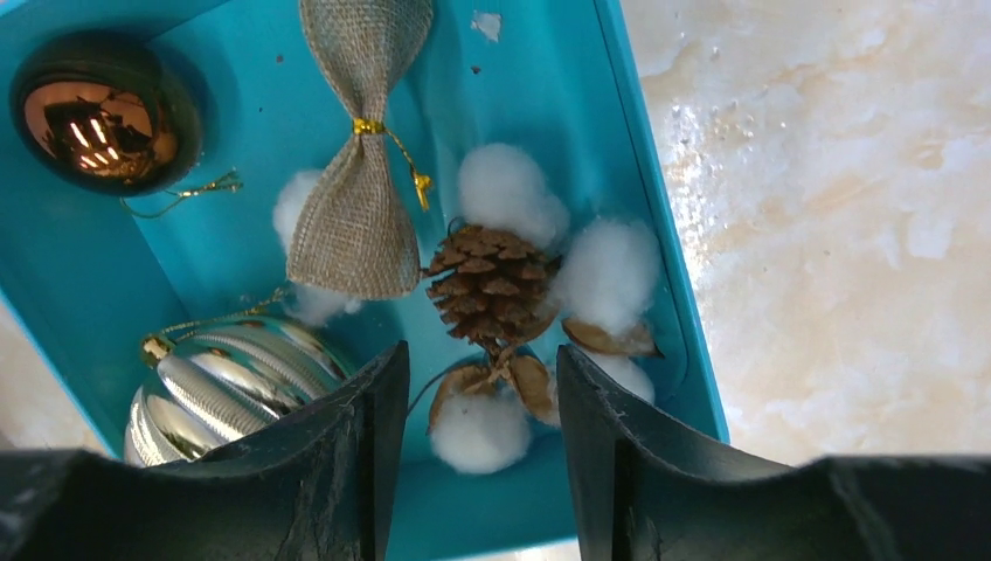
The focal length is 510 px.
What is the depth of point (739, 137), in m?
0.159
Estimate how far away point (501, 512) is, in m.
0.167
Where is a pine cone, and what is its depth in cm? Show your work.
Position in the image: (490, 295)
Endpoints: (433, 258), (548, 320)
Span in pixels = √((548 − 433)² + (320 − 258)²) = 131 px
Physical span ≈ 4.2 cm
Depth = focal length × physical span / span in pixels = 510 × 4.2 / 131 = 16.4 cm
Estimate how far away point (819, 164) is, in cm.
15.9
